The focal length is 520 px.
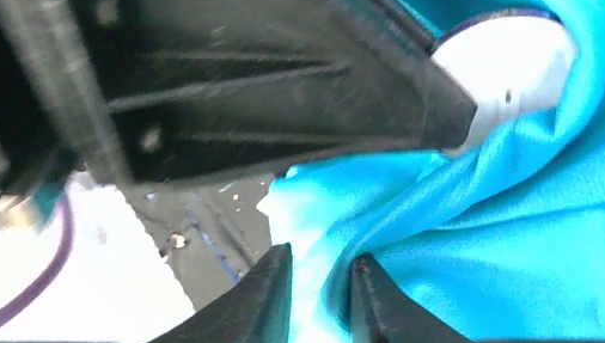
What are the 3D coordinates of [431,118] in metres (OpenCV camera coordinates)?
(0.030, -0.012, 0.119)

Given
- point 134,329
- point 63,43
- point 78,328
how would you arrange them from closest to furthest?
point 63,43 < point 134,329 < point 78,328

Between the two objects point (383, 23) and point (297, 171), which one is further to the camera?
point (297, 171)

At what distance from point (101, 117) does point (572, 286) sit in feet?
0.458

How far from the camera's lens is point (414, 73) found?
0.364 ft

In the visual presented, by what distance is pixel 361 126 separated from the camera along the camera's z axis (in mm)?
122

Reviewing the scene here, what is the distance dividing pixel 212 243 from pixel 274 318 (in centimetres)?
16.8

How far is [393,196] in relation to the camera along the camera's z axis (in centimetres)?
15.2

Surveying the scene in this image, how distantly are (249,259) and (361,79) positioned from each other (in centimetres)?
16.4

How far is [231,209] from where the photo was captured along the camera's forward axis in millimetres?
261

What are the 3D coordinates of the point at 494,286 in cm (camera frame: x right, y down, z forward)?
(6.2, 3.7, 16.1)

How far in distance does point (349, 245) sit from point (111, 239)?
0.227 meters

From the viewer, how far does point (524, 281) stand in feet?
0.519

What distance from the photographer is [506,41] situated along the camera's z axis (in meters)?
0.115

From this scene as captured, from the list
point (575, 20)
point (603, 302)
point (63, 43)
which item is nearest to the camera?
point (63, 43)

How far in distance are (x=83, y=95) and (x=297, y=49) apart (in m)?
0.042

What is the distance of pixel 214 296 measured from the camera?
0.279 m

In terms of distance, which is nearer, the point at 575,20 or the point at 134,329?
the point at 575,20

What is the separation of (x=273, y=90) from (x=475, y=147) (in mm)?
57

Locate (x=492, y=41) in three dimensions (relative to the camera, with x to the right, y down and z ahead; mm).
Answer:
(42, -29, 115)

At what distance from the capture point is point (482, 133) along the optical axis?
5.13 inches

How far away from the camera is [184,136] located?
0.123m

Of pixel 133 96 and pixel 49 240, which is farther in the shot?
pixel 49 240
